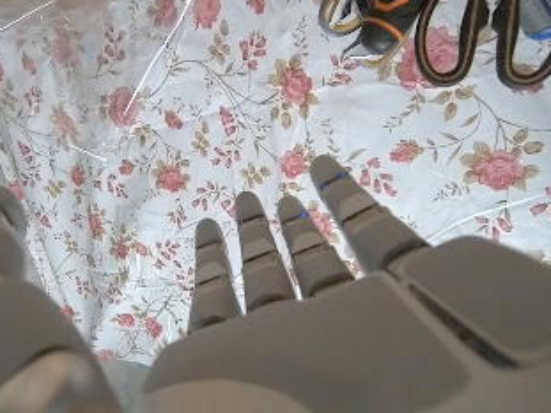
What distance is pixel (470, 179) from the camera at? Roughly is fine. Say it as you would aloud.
Six hundred seventy-two millimetres

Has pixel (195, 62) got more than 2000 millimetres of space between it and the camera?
Nope

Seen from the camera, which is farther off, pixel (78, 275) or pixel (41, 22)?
Pixel (78, 275)

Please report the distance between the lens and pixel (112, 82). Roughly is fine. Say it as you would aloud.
Eight hundred nineteen millimetres

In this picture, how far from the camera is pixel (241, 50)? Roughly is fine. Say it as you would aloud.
Seven hundred eleven millimetres

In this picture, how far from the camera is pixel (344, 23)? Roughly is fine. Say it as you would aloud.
Three hundred sixty-seven millimetres

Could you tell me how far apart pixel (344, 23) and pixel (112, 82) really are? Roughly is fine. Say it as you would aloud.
Six hundred twenty-six millimetres

